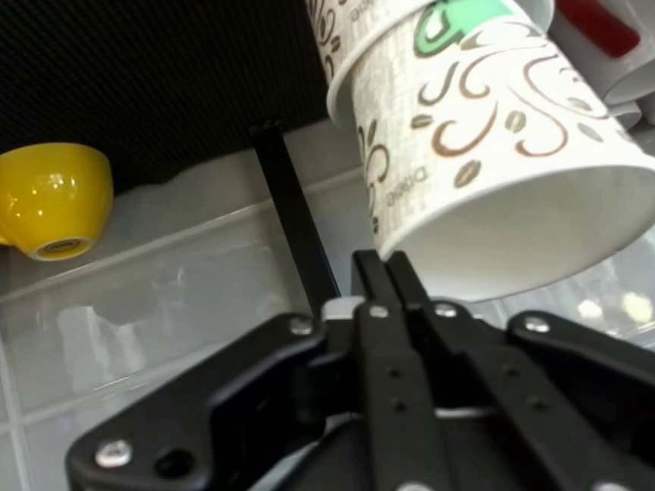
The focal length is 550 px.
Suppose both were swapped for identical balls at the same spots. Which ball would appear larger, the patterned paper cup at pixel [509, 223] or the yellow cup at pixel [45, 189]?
the patterned paper cup
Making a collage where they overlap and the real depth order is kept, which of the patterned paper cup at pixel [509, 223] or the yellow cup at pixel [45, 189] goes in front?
the patterned paper cup
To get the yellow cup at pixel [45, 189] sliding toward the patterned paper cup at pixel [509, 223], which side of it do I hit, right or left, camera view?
left
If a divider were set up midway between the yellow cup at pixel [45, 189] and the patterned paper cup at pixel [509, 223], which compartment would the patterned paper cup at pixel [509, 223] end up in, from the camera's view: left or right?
right
